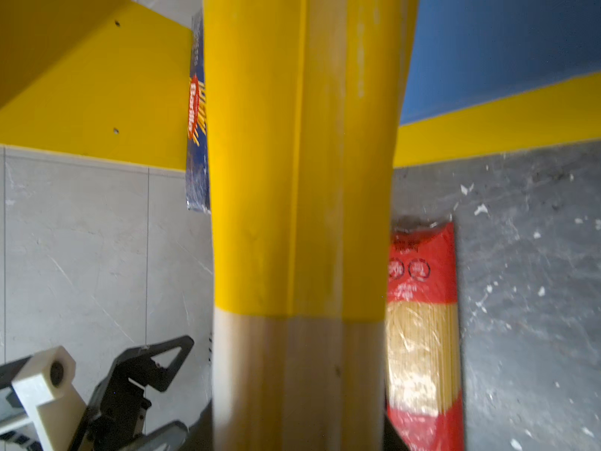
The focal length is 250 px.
- Ranking the spot at 129,173 and the spot at 461,358 by distance from the camera, which comes out farther?
- The farther one is the spot at 129,173.
- How far back from the lens is the spot at 462,72? A rough figure will do.
- Looks like 13 centimeters.
- How much distance separates the camera from the spot at 118,179? A rough figure will do.
- 61 centimeters or so.
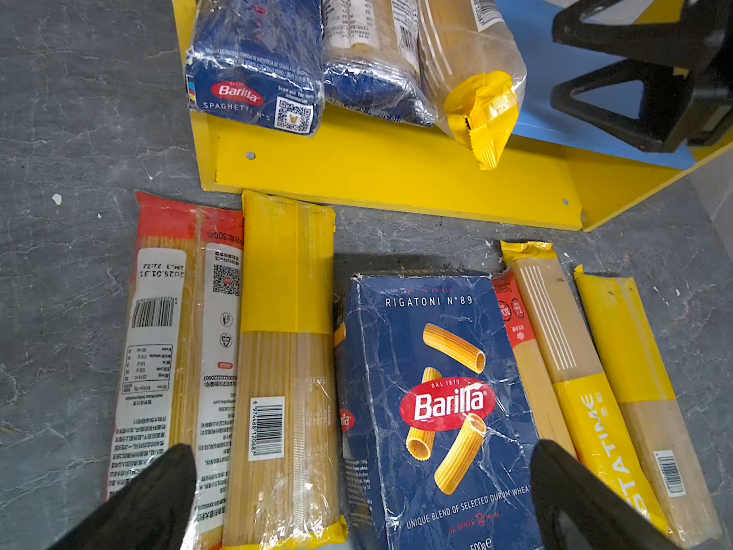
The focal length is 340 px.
- Ranking the spot at 680,96 and the spot at 601,40 by distance from the camera, which comes out farther?
- The farther one is the spot at 680,96.
- How far back from the lens is the spot at 406,499? A rough figure will do.
- Looks like 23 centimeters.
- How much distance separates the camera from the spot at 157,123? A rough figure will do.
- 34 centimeters or so.
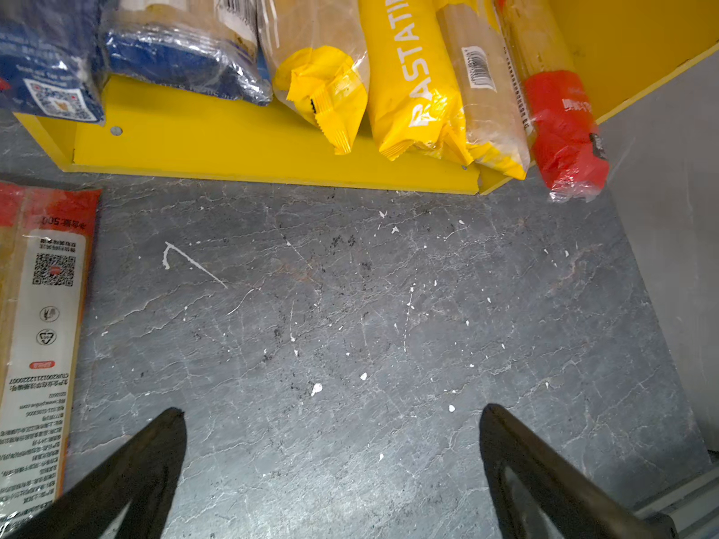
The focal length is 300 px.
- Ranking the spot at 28,62 and the spot at 299,206 by distance from the camera, which comes out farther?
- The farther one is the spot at 299,206.
- How far back from the lens is the spot at 222,477? A rough figure will do.
- Looks like 25 centimeters.
- How much distance separates the camera from the spot at 68,75? A rough figure will do.
- 11 centimeters or so.
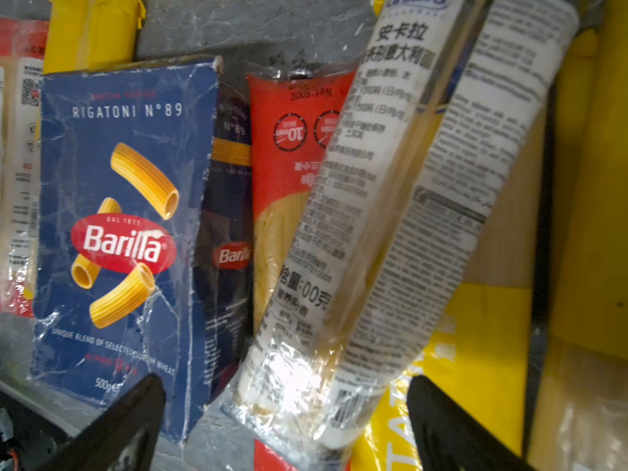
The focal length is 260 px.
- Ranking the spot at 96,387 and the spot at 216,77 by distance from the camera, which comes out farther?
- The farther one is the spot at 96,387.
- How far back from the lens is the spot at 250,357? A rough figure will do.
- Looks like 14 centimeters.
- How much distance separates the camera from the spot at 119,119? A rough figure will do.
- 15 centimeters or so.
